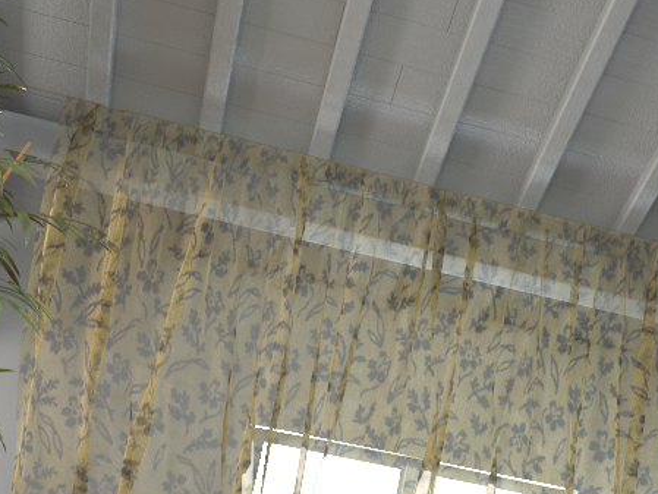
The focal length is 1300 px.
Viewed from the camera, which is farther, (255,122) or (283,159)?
(283,159)

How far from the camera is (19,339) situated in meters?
5.66

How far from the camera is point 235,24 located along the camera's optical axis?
15.5ft

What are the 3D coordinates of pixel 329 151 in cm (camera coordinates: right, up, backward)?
(0, 37, -514)

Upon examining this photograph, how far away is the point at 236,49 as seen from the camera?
4906mm

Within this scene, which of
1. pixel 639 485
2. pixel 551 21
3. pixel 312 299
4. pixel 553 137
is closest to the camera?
pixel 551 21

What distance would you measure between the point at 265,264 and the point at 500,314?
2014 millimetres

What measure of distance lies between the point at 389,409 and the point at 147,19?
20.8 feet

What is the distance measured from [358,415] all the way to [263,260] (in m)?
1.68

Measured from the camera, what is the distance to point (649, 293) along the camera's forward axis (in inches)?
594

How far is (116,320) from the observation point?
11.4 meters

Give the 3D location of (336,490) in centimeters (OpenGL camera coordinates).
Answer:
(5, -201, -1068)

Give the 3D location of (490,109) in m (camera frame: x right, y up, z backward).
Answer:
(0.61, 0.52, -4.94)

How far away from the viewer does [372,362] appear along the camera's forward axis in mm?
11005

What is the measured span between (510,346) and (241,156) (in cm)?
285

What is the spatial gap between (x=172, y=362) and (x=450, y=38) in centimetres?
673

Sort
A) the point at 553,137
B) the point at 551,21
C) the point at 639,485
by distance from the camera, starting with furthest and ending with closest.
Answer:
1. the point at 639,485
2. the point at 553,137
3. the point at 551,21

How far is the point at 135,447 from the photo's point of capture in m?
15.9

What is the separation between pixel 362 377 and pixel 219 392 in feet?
3.94

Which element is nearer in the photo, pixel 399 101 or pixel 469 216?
pixel 399 101

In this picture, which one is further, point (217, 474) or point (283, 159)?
point (283, 159)

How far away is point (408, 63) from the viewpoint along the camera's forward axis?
4.83m

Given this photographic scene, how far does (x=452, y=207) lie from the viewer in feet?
36.7
